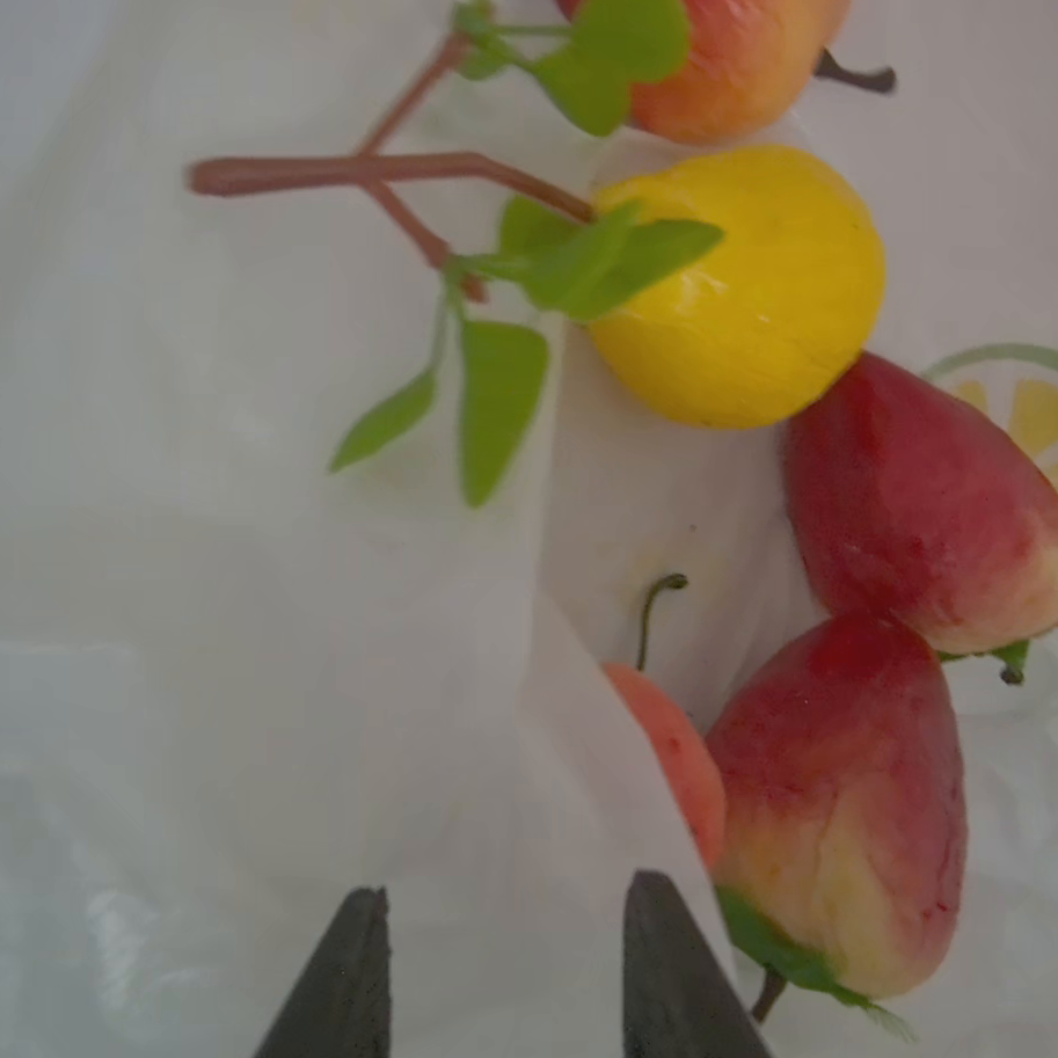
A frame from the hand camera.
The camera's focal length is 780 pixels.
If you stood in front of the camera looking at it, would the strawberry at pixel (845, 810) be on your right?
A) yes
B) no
B) no
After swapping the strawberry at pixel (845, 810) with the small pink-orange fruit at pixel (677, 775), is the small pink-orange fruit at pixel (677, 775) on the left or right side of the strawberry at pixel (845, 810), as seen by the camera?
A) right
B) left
A) right
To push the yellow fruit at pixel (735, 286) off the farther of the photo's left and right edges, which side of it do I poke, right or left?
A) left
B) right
B) right
